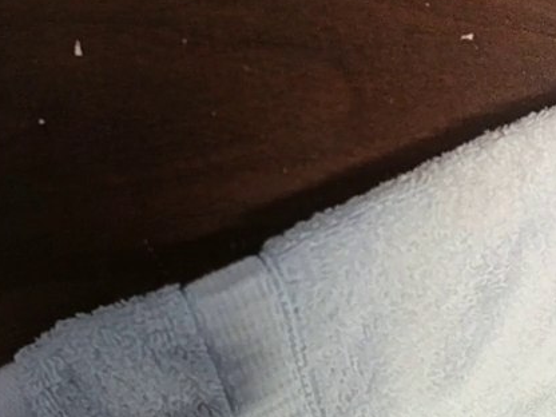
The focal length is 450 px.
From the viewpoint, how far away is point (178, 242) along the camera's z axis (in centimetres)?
11.6

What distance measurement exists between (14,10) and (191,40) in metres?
0.051

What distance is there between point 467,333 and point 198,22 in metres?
0.125

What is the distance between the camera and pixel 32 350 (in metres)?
0.101

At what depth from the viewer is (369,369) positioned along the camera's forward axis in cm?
12.6

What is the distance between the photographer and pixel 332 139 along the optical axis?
12.6cm

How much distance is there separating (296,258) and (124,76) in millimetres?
66

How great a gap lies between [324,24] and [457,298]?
3.63 inches

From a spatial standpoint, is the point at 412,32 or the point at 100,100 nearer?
the point at 100,100

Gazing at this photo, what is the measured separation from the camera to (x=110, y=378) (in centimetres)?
10.5

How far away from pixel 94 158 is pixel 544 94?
0.513 ft

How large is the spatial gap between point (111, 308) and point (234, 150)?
5.3 centimetres

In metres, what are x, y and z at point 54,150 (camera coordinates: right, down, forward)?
(-0.058, -0.016, 0.106)

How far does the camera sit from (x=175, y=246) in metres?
0.116

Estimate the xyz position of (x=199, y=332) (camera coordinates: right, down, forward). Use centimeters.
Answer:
(-2.0, 3.2, 11.2)

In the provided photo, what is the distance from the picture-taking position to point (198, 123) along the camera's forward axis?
116mm

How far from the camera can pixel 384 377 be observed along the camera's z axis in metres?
0.127

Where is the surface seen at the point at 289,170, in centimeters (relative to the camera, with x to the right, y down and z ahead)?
(0.3, -1.0, 12.3)

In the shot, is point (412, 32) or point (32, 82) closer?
point (32, 82)

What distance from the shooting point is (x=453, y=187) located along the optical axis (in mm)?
131
